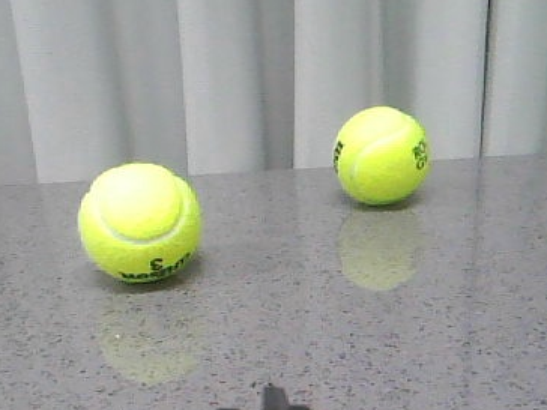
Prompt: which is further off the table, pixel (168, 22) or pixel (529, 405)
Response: pixel (168, 22)

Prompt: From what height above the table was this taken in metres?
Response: 0.159

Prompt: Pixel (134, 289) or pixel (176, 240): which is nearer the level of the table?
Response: pixel (134, 289)

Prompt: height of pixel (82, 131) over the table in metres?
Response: 0.046

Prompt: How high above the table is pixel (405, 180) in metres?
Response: 0.020

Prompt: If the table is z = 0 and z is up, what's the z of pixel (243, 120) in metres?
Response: 0.045

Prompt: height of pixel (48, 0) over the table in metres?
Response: 0.155

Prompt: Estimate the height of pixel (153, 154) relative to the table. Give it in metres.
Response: 0.020

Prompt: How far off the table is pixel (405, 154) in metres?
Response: 0.040

